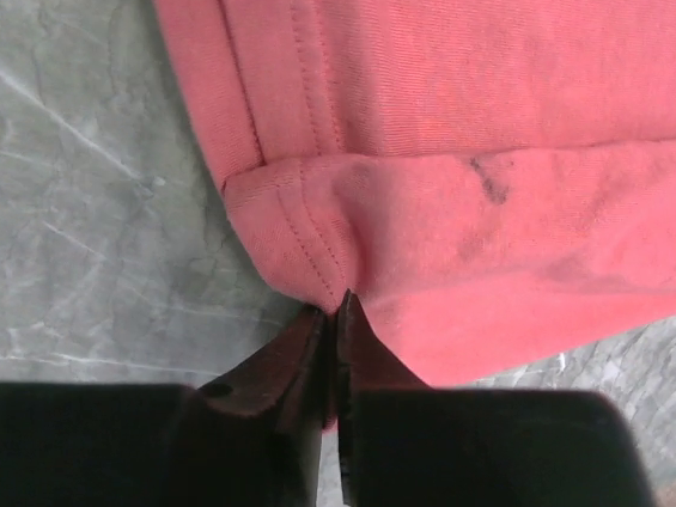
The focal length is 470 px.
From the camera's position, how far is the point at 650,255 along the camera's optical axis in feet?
0.53

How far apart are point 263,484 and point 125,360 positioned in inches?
3.93

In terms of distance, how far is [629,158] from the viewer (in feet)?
0.48

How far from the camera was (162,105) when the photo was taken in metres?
0.11

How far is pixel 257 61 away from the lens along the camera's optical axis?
11.3 centimetres

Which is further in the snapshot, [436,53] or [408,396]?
[436,53]

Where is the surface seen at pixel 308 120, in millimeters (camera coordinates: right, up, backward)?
(-8, 35, -122)

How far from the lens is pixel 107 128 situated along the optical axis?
113 millimetres

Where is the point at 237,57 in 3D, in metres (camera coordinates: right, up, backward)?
(-0.024, 0.047, -0.112)

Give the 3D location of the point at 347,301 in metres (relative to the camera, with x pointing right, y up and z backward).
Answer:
(0.003, -0.014, -0.134)

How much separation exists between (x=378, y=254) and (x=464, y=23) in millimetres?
66

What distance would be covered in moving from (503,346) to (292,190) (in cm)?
10.3

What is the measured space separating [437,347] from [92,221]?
4.52 inches

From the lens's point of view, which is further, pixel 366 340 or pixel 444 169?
pixel 444 169

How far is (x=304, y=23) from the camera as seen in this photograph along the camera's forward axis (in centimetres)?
11.1

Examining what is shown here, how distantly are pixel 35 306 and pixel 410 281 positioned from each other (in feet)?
0.34

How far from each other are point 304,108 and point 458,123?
4.4cm

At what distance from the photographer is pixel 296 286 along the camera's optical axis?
0.436 feet

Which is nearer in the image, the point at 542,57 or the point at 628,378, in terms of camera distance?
the point at 542,57

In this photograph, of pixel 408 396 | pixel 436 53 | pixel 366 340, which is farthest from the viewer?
pixel 436 53

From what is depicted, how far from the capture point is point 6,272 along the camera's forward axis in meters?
0.12

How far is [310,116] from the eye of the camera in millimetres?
121

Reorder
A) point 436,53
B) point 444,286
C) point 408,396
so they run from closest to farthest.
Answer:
point 408,396 → point 436,53 → point 444,286
